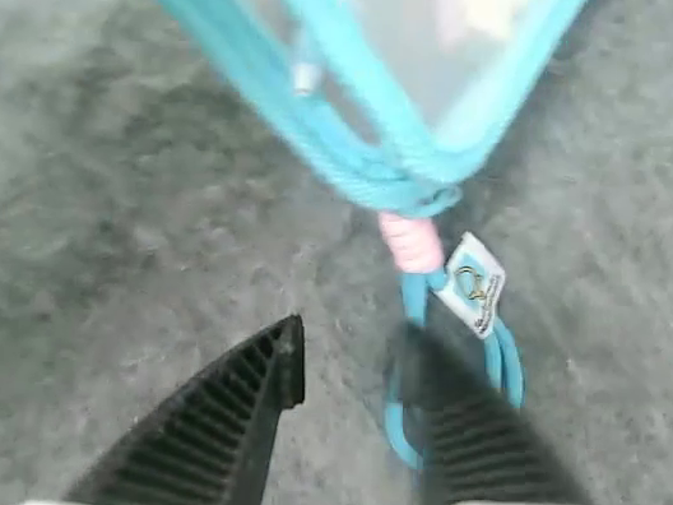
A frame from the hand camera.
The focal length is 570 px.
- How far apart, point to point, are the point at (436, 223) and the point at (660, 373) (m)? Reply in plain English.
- distance from the point at (436, 223) to the point at (660, 373) is roughly 0.107 m
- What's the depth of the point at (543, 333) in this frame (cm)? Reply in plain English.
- Looking through the camera, the point at (543, 333) is about 21.6 cm away.
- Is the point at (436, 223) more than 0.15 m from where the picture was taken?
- yes
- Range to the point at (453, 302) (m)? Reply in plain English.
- Looking through the camera, the point at (453, 302) is about 0.209 m away.
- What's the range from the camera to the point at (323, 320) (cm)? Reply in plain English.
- The camera is separated from the point at (323, 320) by 20.5 cm.
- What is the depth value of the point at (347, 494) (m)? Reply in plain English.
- Measured from the camera, the point at (347, 494) is 0.205 m away.
